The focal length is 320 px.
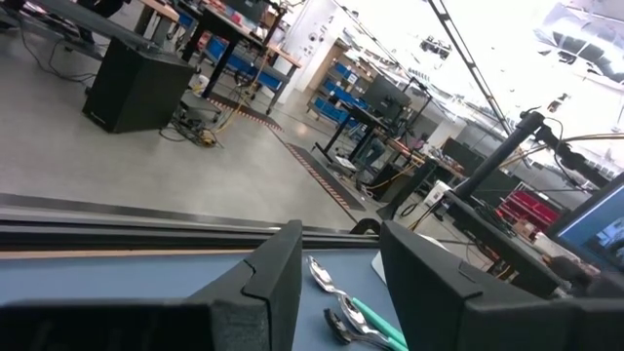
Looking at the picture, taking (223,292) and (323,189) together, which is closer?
(223,292)

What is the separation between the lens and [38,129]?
5.501 feet

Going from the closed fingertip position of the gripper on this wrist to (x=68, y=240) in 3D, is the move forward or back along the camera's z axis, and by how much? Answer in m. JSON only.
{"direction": "forward", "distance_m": 0.152}

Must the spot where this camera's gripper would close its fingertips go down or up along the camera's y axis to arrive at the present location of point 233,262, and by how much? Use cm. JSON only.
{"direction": "down", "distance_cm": 7.8}

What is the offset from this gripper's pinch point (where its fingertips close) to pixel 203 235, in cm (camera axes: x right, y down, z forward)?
(-13.6, 4.4, 24.7)

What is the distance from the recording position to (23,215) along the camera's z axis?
24.9cm

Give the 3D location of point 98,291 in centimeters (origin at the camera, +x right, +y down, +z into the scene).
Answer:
(-17.0, 8.8, 24.7)

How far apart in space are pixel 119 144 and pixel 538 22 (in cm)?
436.8

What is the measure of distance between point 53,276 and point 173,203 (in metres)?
1.695

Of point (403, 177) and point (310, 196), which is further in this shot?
point (403, 177)

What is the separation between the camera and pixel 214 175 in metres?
2.383

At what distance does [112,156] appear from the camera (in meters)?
1.863

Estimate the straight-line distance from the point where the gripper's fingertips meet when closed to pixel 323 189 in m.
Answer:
3.484

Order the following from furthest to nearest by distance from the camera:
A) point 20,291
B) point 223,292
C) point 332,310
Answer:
point 332,310 → point 20,291 → point 223,292

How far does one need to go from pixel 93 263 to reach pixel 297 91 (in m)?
5.527

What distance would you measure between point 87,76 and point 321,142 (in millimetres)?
3413

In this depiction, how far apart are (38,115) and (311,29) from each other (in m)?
4.047

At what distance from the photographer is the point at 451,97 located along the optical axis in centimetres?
481.7

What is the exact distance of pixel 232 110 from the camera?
400.3 cm

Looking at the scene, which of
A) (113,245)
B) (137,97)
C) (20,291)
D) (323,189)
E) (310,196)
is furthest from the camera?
(323,189)

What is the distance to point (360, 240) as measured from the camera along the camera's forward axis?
632mm

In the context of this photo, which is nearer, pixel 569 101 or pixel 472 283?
pixel 472 283

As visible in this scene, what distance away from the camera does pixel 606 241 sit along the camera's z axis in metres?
0.908

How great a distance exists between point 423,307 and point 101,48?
3623 mm

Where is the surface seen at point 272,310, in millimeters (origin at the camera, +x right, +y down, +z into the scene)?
(-8, 25, 60)

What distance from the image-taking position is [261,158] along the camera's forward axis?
3.294m

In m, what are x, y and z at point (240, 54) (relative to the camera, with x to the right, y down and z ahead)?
(-0.883, -1.491, 3.752)
